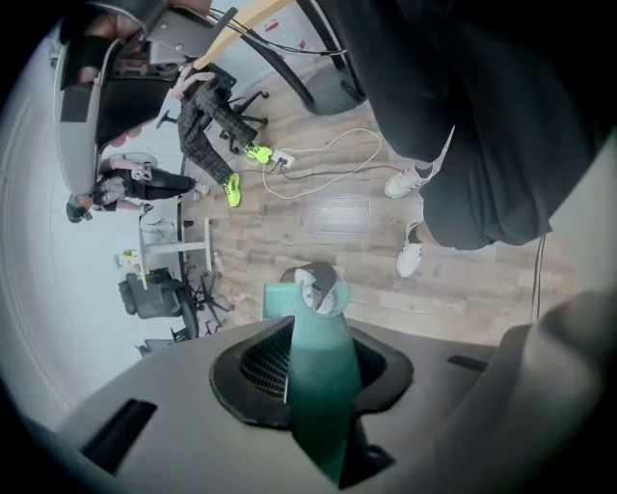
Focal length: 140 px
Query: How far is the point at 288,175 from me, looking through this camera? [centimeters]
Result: I'd estimate 95.0 centimeters.
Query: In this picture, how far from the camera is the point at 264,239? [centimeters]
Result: 108.8 centimeters.
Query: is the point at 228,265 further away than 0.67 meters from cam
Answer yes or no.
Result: yes
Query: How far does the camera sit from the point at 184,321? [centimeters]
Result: The point at 184,321 sits about 123.2 centimeters away.
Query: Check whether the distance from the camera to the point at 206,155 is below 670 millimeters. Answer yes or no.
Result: no
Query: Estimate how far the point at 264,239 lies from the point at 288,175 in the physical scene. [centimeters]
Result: My estimate is 51.0 centimeters.
